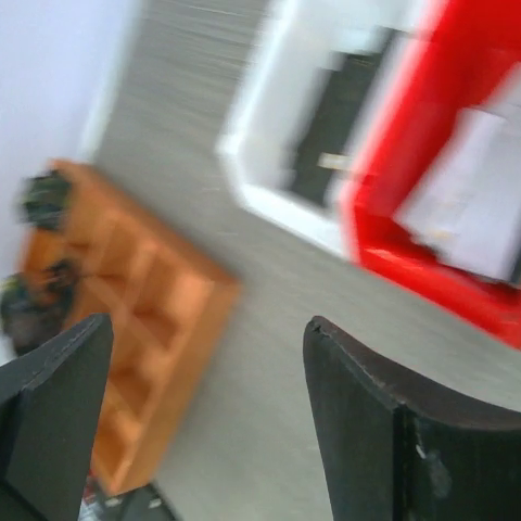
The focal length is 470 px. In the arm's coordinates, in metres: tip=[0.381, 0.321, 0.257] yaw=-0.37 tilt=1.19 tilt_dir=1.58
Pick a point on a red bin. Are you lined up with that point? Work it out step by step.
Red bin: pixel (410, 272)
Going straight down, the gripper lands at: (443, 333)
Offset right in the image ≈ -0.004 m
Offset up in the image ≈ 0.038 m
Image right, in the arm's axes = (cos(yaw), sin(yaw)) = (cos(-0.37), sin(-0.37)) = (0.932, -0.362)
Image up, in the arm's axes = (-sin(yaw), cos(yaw)) = (0.362, 0.932)
Move = offset right × image right + offset up × image up = -0.004 × (0.932, -0.362) + 0.038 × (0.362, 0.932) = (0.010, 0.037) m
Goal = tip + move = (0.381, 0.321) + (0.010, 0.037) = (0.391, 0.358) m
Distance to move = √(0.010² + 0.037²) = 0.038 m
Lined up (within 0.02 m)? 0.038 ≥ 0.02, so no
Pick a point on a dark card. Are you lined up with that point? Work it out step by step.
Dark card: pixel (339, 114)
Going straight down, the gripper lands at: (443, 333)
Offset right in the image ≈ -0.056 m
Offset up in the image ≈ 0.171 m
Image right, in the arm's axes = (cos(yaw), sin(yaw)) = (cos(-0.37), sin(-0.37)) = (0.932, -0.362)
Image up, in the arm's axes = (-sin(yaw), cos(yaw)) = (0.362, 0.932)
Move = offset right × image right + offset up × image up = -0.056 × (0.932, -0.362) + 0.171 × (0.362, 0.932) = (0.010, 0.180) m
Goal = tip + move = (0.381, 0.321) + (0.010, 0.180) = (0.391, 0.501) m
Distance to move = √(0.010² + 0.180²) = 0.180 m
Lined up (within 0.02 m)? 0.180 ≥ 0.02, so no
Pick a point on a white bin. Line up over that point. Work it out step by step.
White bin: pixel (250, 135)
Going straight down, the gripper lands at: (443, 333)
Offset right in the image ≈ -0.108 m
Offset up in the image ≈ 0.155 m
Image right, in the arm's axes = (cos(yaw), sin(yaw)) = (cos(-0.37), sin(-0.37)) = (0.932, -0.362)
Image up, in the arm's axes = (-sin(yaw), cos(yaw)) = (0.362, 0.932)
Move = offset right × image right + offset up × image up = -0.108 × (0.932, -0.362) + 0.155 × (0.362, 0.932) = (-0.045, 0.184) m
Goal = tip + move = (0.381, 0.321) + (-0.045, 0.184) = (0.336, 0.505) m
Distance to move = √((-0.045)² + 0.184²) = 0.189 m
Lined up before the move (within 0.02 m)? 0.189 ≥ 0.02, so no
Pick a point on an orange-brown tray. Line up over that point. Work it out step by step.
Orange-brown tray: pixel (140, 315)
Going straight down, the gripper lands at: (443, 333)
Offset right in the image ≈ -0.291 m
Offset up in the image ≈ 0.024 m
Image right, in the arm's axes = (cos(yaw), sin(yaw)) = (cos(-0.37), sin(-0.37)) = (0.932, -0.362)
Image up, in the arm's axes = (-sin(yaw), cos(yaw)) = (0.362, 0.932)
Move = offset right × image right + offset up × image up = -0.291 × (0.932, -0.362) + 0.024 × (0.362, 0.932) = (-0.263, 0.128) m
Goal = tip + move = (0.381, 0.321) + (-0.263, 0.128) = (0.118, 0.449) m
Distance to move = √((-0.263)² + 0.128²) = 0.292 m
Lined up before the move (within 0.02 m)? 0.292 ≥ 0.02, so no
